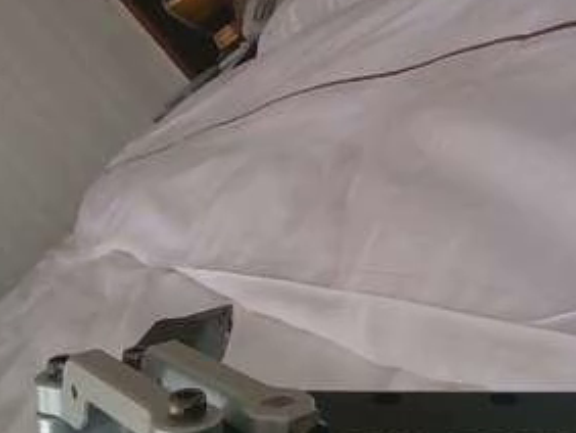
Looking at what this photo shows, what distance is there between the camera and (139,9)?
141.04 inches

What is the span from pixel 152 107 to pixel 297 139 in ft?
10.49

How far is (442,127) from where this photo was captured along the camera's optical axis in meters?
0.42

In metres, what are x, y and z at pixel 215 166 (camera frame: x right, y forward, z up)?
(-0.068, 0.779, 0.049)

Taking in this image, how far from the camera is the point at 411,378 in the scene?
366mm

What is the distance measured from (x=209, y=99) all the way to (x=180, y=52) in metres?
2.56

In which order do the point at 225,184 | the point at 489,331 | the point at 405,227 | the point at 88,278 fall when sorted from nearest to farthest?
1. the point at 489,331
2. the point at 405,227
3. the point at 225,184
4. the point at 88,278

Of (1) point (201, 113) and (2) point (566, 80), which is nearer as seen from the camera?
(2) point (566, 80)

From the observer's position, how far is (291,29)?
5.493 feet

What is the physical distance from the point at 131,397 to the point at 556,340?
0.18 m

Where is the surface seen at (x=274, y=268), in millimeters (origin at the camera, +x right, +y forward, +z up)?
(-7, 523, -32)

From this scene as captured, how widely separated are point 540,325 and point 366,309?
0.12 metres

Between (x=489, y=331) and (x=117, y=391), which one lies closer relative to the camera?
(x=117, y=391)

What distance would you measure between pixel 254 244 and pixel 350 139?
0.332 feet

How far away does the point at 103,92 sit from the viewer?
3.62 meters

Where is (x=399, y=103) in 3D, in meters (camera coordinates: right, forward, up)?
(0.073, 0.516, 0.074)

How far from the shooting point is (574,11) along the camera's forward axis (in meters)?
0.41

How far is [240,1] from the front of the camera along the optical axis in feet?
8.24

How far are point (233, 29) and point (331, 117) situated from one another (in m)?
1.94

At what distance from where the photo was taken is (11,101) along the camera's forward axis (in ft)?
11.41

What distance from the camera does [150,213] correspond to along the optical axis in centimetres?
87.5

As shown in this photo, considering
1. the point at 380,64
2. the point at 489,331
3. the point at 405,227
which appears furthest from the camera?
the point at 380,64
